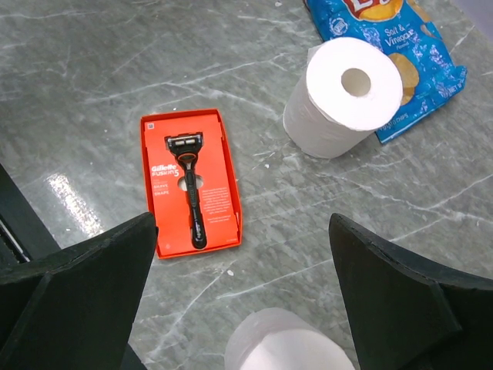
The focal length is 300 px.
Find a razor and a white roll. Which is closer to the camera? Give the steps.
Razor: pixel (186, 146), depth ≈ 37.0 cm
White roll: pixel (347, 95), depth ≈ 32.2 cm
Depths: 32.2 < 37.0
Closer to the camera: white roll
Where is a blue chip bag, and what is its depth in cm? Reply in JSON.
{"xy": [397, 27], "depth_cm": 43.8}
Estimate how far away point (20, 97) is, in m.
0.371
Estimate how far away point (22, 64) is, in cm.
38.0
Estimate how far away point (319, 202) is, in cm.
39.8
